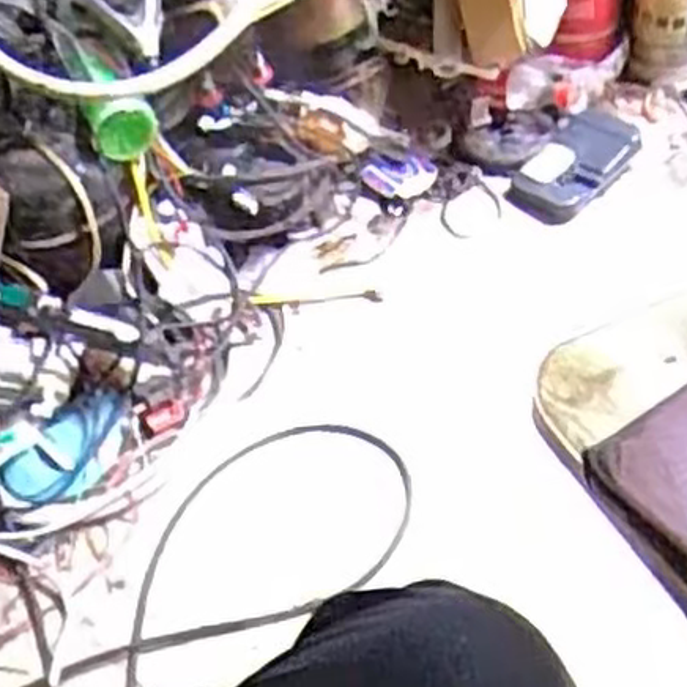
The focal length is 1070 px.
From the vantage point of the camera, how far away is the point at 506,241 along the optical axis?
1311mm

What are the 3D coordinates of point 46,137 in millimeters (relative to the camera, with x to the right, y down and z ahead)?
(-309, -216, 1124)

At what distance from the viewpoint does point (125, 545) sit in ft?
3.432

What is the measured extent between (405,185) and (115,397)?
451mm

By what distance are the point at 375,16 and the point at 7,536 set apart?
711 mm

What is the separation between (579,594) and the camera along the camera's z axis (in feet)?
3.314

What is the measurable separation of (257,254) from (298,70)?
0.228 metres

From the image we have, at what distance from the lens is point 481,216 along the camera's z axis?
4.323 feet

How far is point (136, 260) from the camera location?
119.5cm

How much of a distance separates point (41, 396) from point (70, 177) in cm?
23.4

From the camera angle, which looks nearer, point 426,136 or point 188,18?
point 188,18

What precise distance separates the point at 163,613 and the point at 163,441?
0.640ft

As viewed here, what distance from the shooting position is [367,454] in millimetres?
1097

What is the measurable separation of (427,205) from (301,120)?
0.195 m

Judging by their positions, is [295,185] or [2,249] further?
[295,185]

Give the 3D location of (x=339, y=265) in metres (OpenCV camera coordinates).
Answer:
(-0.004, -0.095, 1.286)

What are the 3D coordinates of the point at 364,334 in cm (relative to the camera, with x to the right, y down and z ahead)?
(2.5, -1.1, 123.0)

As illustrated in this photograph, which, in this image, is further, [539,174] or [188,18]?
[539,174]

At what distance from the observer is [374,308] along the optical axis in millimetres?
1241

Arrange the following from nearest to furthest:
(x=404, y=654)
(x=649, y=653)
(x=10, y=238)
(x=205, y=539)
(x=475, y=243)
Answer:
(x=404, y=654), (x=649, y=653), (x=205, y=539), (x=10, y=238), (x=475, y=243)

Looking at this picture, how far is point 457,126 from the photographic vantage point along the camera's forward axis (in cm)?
136.9

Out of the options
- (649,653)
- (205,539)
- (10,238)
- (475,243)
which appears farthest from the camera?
(475,243)

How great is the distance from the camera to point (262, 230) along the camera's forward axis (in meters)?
1.227
